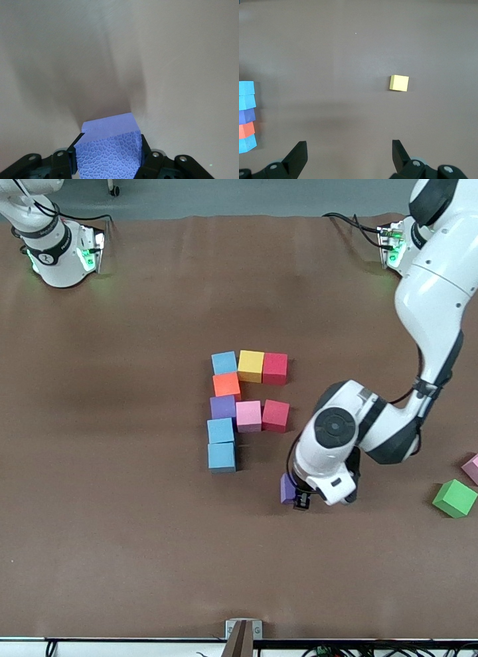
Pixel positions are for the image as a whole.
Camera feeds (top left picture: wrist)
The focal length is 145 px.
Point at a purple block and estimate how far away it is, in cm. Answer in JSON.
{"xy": [110, 149], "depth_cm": 12.0}
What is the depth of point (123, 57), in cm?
16.9
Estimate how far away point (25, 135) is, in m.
0.174
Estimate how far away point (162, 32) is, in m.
0.168
